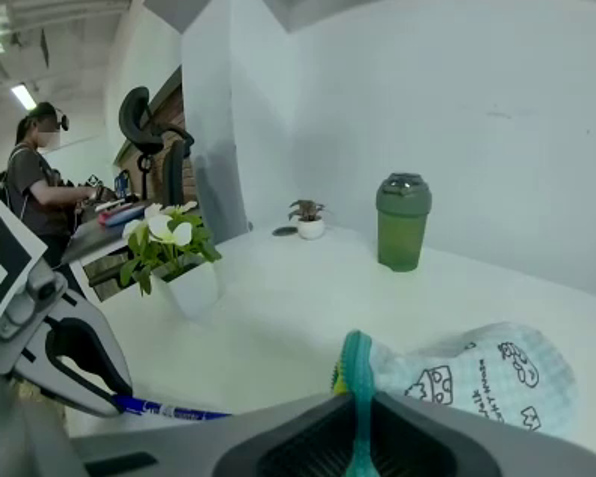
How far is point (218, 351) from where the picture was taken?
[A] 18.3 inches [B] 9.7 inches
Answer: B
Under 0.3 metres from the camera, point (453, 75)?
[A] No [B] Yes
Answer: A
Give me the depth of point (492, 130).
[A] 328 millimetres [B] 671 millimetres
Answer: A
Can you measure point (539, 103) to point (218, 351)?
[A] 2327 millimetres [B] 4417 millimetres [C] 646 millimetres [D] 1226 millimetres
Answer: C
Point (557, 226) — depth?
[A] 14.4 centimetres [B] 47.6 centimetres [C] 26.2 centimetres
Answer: C
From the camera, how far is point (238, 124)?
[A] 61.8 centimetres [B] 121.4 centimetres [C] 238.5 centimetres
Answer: A
